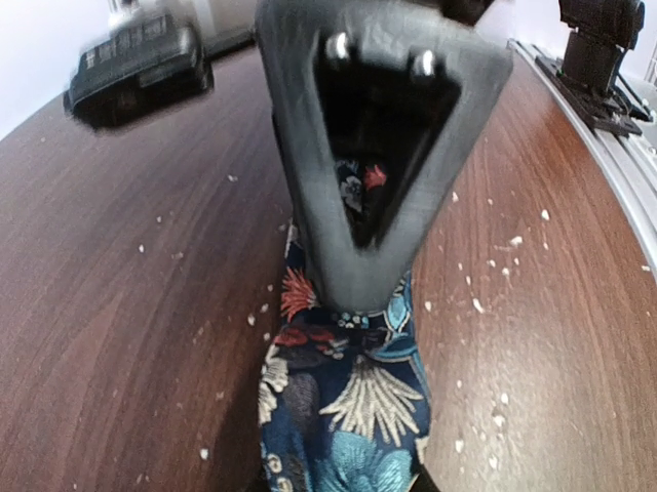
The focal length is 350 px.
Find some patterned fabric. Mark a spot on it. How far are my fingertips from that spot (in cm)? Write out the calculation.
Where the fingertips would meet: pixel (340, 435), depth ≈ 9.3 cm
Patterned fabric: pixel (345, 412), depth ≈ 6.0 cm
Forward = object depth - fingertip depth = 6.0 - 9.3 = -3.3 cm
Right of the fingertips ≈ 0.0 cm
Down from the fingertips ≈ -2.4 cm
Distance = √(forward² + right² + down²) = √((-3.3)² + 0.0² + (-2.4)²) = 4.1 cm
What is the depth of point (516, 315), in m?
0.128
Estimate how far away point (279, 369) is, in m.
0.071
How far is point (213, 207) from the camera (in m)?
0.177
